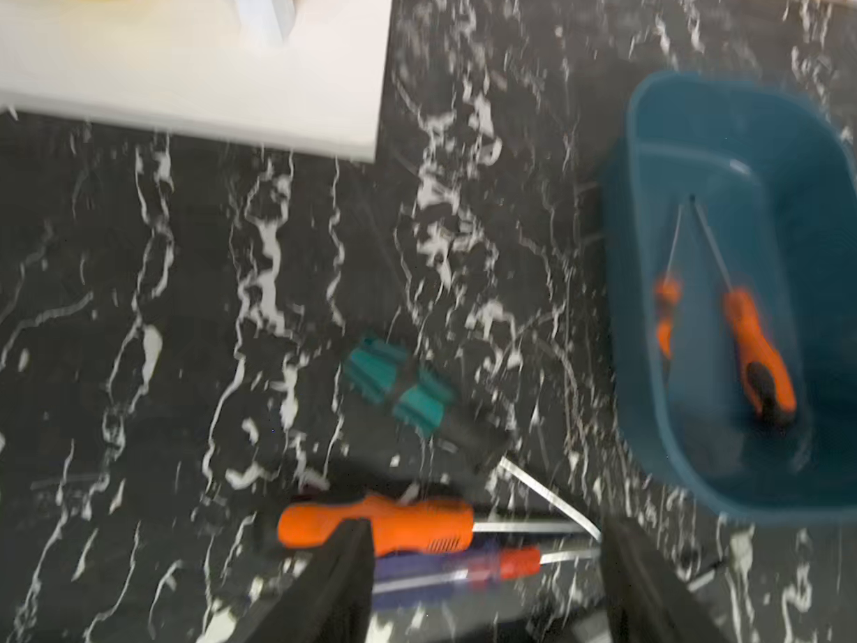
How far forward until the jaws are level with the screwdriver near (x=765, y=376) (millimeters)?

175 mm along the approach axis.

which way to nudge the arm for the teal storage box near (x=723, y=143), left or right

Pretty sure it's right.

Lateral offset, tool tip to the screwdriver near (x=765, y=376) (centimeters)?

Roughly 17.2 cm to the right.

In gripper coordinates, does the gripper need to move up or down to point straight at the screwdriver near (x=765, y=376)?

Shift down.

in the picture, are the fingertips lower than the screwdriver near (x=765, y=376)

Yes.

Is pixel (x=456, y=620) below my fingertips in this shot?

Yes.

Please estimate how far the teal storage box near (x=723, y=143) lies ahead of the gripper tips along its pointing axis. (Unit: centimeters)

29.8 cm in the pointing direction.

